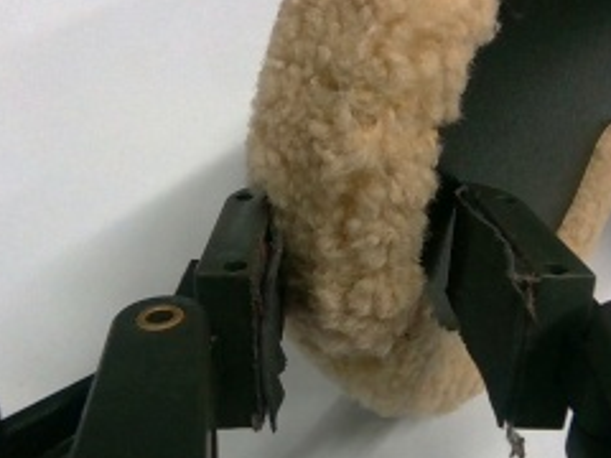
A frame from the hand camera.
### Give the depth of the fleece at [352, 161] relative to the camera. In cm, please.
The estimated depth of the fleece at [352, 161] from the camera is 7.9 centimeters.

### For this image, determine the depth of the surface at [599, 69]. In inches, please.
The estimated depth of the surface at [599, 69] from the camera is 5.1 inches.

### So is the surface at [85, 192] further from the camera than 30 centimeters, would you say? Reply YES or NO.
NO

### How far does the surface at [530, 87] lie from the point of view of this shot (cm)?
From the lens, the surface at [530, 87] is about 10.3 centimeters away.

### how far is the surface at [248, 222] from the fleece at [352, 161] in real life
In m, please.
The Euclidean distance from the fleece at [352, 161] to the surface at [248, 222] measures 0.019 meters.

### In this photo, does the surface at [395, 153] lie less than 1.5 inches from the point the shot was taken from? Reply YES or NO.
NO

